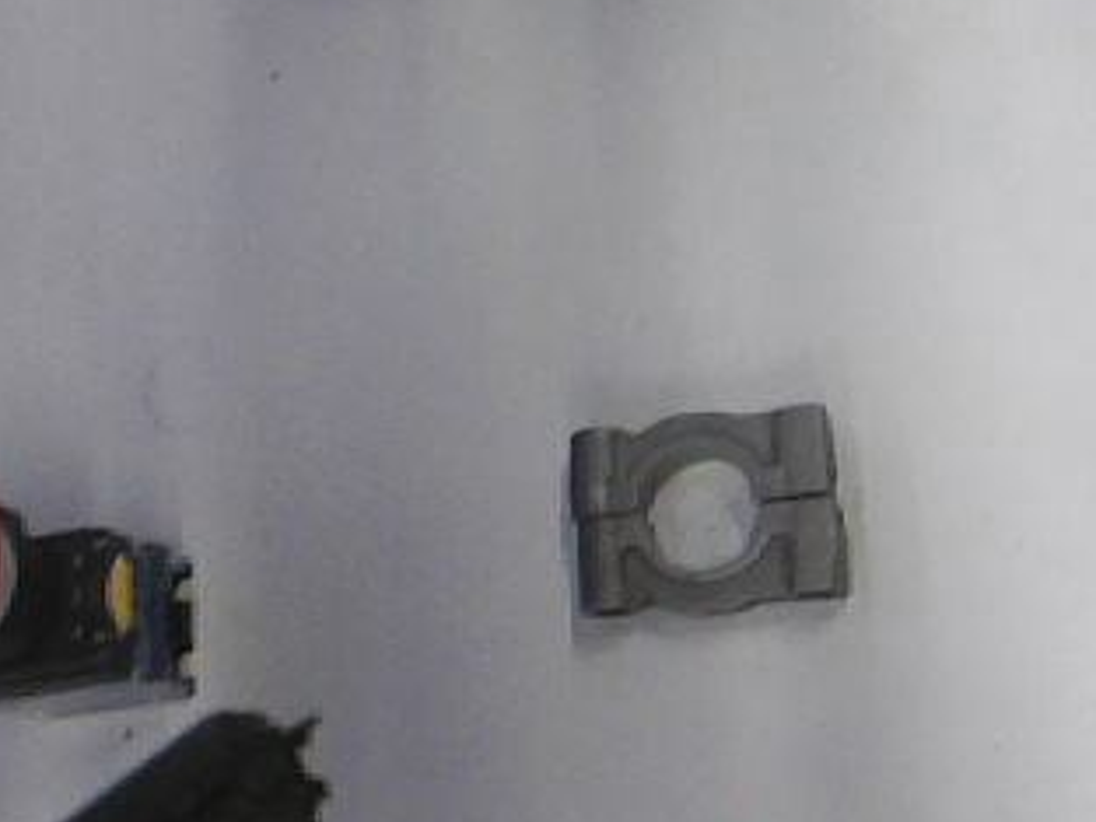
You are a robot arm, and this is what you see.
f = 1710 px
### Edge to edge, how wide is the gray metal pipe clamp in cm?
5.1 cm

